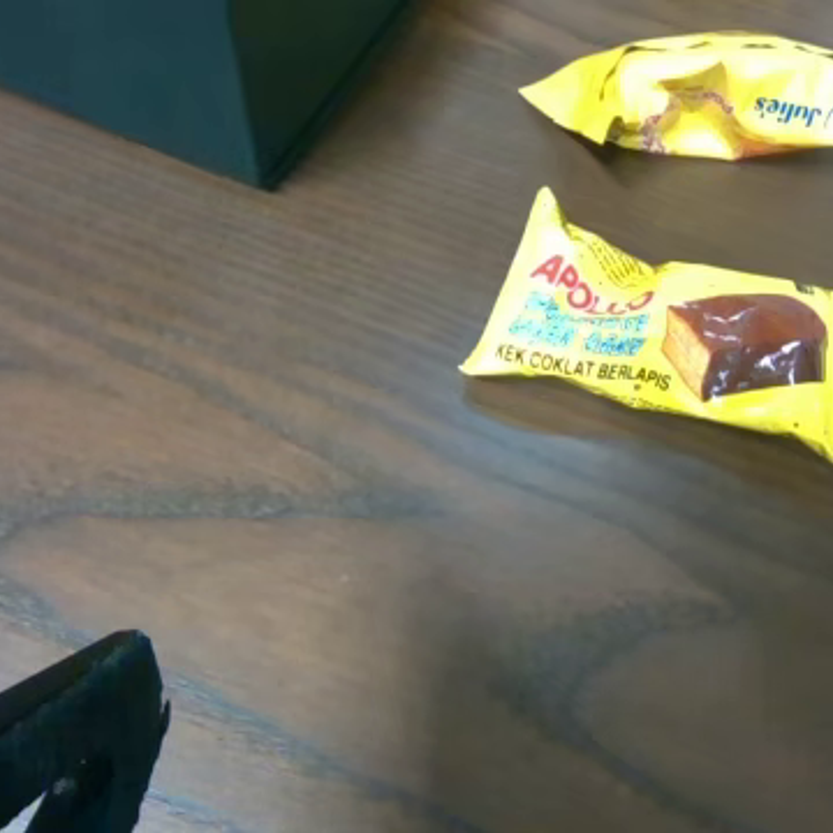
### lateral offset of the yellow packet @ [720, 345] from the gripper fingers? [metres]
Probably 0.05 m to the right.

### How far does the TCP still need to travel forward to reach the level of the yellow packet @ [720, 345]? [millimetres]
Approximately 113 mm.

